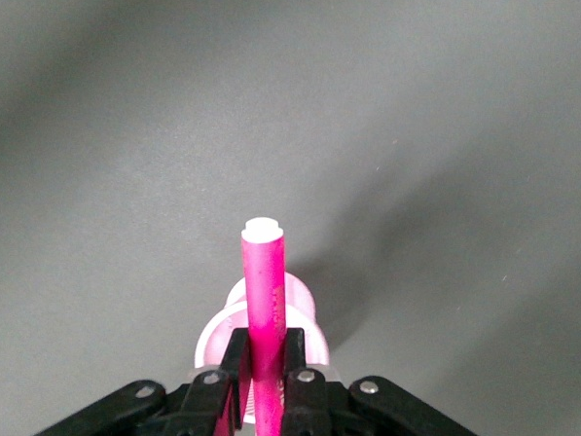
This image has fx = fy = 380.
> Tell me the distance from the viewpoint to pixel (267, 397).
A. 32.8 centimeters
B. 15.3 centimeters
B. 15.3 centimeters
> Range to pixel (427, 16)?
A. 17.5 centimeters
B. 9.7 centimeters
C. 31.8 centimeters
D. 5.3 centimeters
C. 31.8 centimeters
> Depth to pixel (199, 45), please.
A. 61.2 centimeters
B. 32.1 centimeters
B. 32.1 centimeters
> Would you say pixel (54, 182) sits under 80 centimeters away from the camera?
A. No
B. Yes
B. Yes
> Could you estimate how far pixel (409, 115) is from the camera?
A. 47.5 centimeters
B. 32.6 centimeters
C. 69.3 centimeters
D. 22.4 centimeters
B. 32.6 centimeters
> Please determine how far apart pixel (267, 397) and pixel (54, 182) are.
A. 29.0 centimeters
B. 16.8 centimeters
A. 29.0 centimeters
